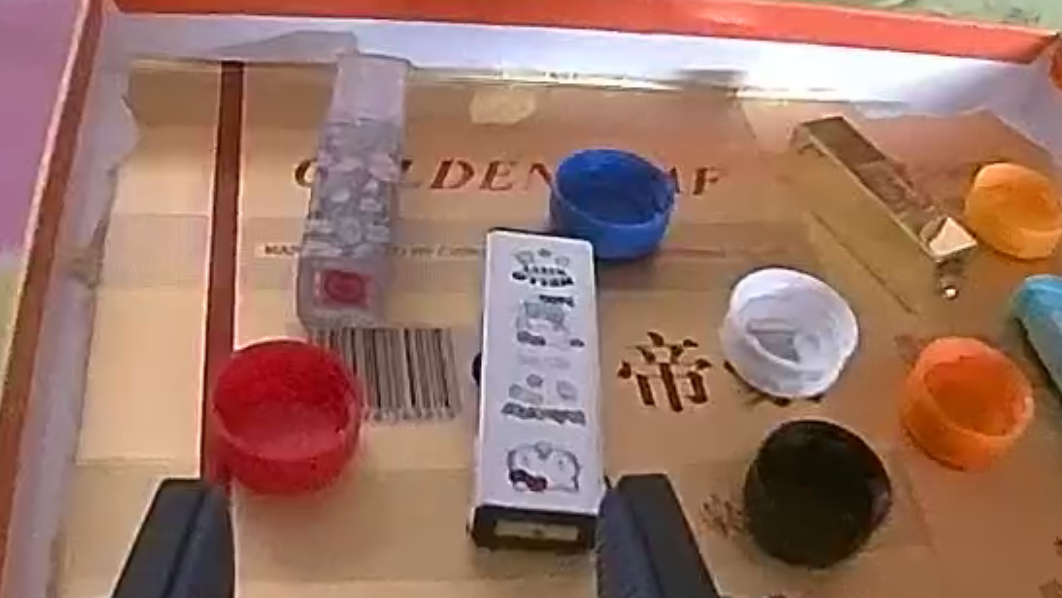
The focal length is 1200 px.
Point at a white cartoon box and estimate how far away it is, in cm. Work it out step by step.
Position in the image: (538, 385)
Opposite edges: (475, 387), (601, 392)
Span in pixels = √((601 - 475)² + (392 - 387)²) = 126 px
Real span ≈ 2.6 cm
Depth = focal length × real span / span in pixels = 1200 × 2.6 / 126 = 24.8 cm
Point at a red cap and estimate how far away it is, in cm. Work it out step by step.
Position in the image: (286, 414)
Opposite edges: (206, 419), (365, 419)
Span in pixels = 365 - 206 = 159 px
Real span ≈ 3.1 cm
Depth = focal length × real span / span in pixels = 1200 × 3.1 / 159 = 23.4 cm
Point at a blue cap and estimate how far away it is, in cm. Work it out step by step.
Position in the image: (612, 197)
Opposite edges: (550, 192), (671, 223)
Span in pixels = √((671 - 550)² + (223 - 192)²) = 125 px
Real span ≈ 3.1 cm
Depth = focal length × real span / span in pixels = 1200 × 3.1 / 125 = 29.8 cm
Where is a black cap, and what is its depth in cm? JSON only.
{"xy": [816, 488], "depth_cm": 22.7}
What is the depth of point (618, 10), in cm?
33.1
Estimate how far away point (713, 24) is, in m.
0.335
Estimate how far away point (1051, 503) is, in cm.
24.2
